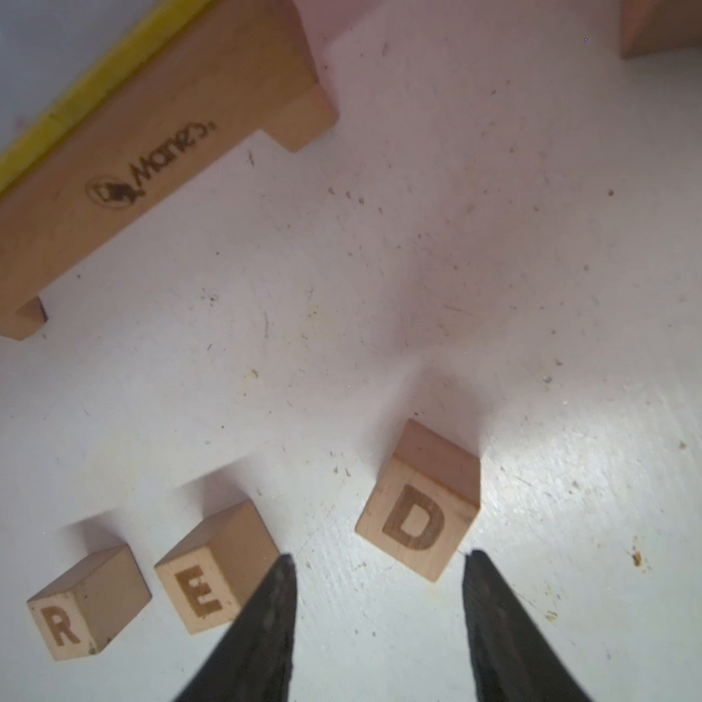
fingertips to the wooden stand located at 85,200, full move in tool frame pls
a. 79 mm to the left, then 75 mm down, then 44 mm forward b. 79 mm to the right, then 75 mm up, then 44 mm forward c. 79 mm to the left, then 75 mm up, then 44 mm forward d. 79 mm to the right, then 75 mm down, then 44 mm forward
c. 79 mm to the left, then 75 mm up, then 44 mm forward
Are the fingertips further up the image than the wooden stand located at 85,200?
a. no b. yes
a. no
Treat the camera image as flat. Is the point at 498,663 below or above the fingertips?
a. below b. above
a. below
